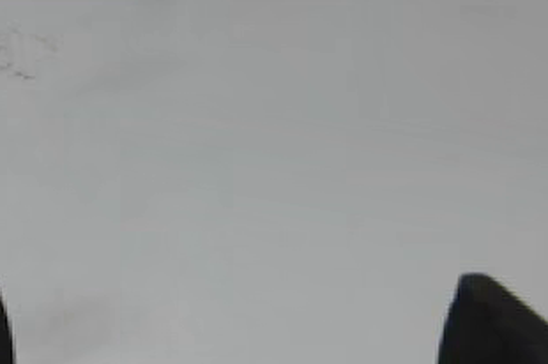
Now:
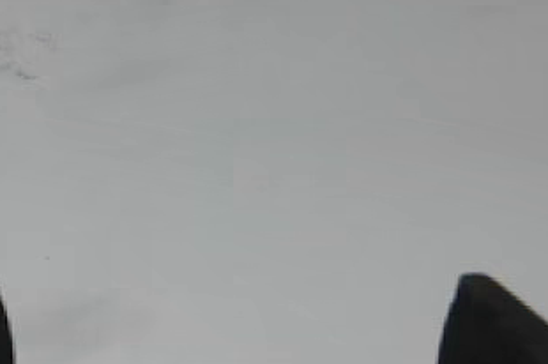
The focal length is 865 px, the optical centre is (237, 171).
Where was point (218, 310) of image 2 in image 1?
[217, 310]
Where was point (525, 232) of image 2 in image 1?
[524, 232]
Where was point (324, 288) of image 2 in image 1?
[323, 289]
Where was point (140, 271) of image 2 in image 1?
[139, 271]
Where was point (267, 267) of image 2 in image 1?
[266, 268]
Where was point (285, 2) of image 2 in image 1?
[284, 2]
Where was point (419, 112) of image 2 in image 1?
[418, 112]
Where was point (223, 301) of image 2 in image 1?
[222, 301]
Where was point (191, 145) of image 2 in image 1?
[190, 146]
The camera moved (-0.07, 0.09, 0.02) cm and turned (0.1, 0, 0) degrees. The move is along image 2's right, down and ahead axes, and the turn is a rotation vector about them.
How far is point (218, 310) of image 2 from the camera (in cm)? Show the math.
Same point in image 1: (217, 310)
Lens distortion: small
Corrected for the turn = (217, 310) rotated by (-0.1, 0, 0) degrees = (217, 312)
Shift in y = 312 − 310 = 2 px, too small to triangulate
Estimated depth ≈ 37.6 cm
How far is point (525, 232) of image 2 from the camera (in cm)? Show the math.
Same point in image 1: (524, 232)
Lens distortion: small
Corrected for the turn = (524, 232) rotated by (-0.1, 0, 0) degrees = (524, 234)
Shift in y = 234 − 232 = 2 px, too small to triangulate
Estimated depth ≈ 38.6 cm
